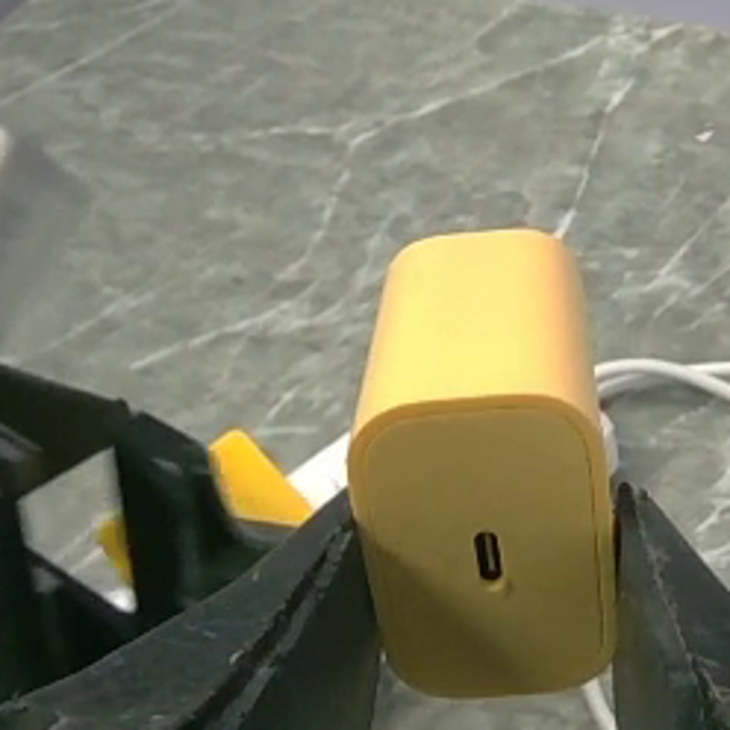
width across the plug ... 28 mm
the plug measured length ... 58 mm
